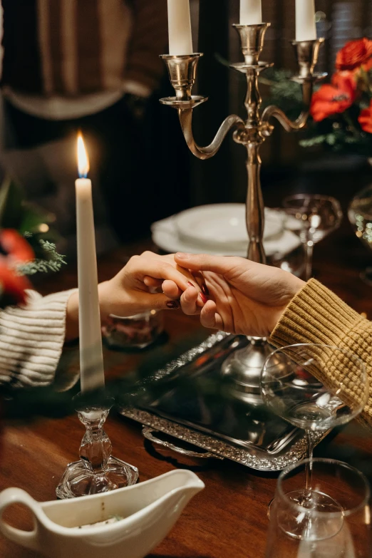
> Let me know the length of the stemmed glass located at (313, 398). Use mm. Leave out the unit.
172
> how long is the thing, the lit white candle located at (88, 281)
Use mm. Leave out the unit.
208
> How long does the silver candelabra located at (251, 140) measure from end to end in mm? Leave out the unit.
401
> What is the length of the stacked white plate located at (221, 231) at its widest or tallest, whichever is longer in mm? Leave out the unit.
212
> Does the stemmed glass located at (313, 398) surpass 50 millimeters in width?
Yes.
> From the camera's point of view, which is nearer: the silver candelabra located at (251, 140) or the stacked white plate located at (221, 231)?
silver candelabra
